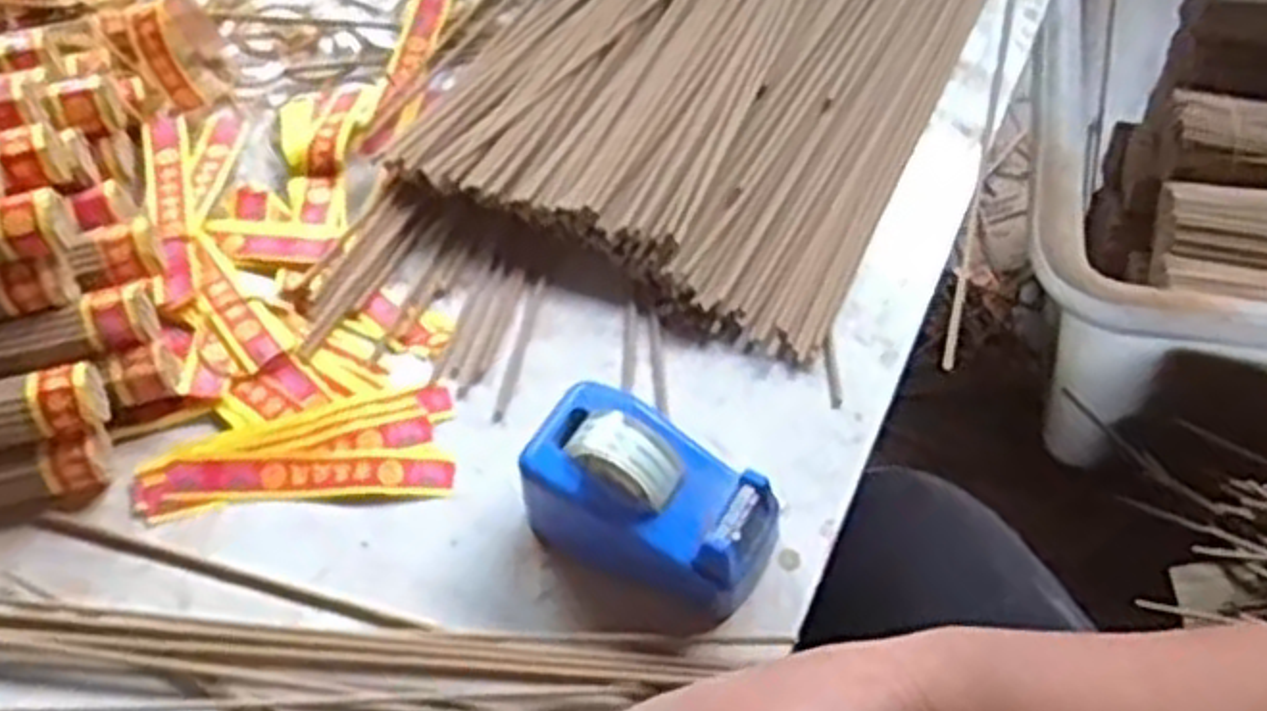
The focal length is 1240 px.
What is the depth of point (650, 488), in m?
0.473
